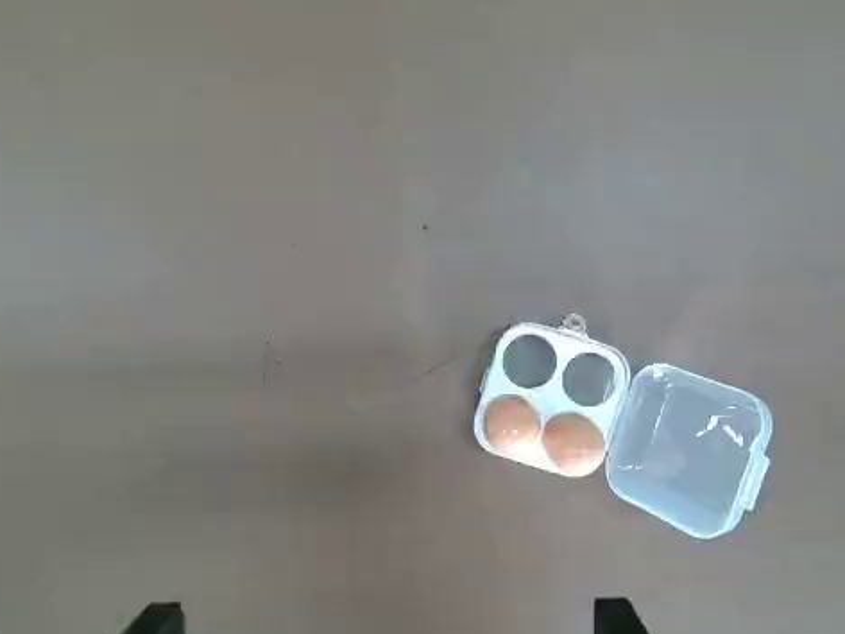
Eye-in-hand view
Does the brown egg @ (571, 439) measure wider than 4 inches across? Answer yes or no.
No.
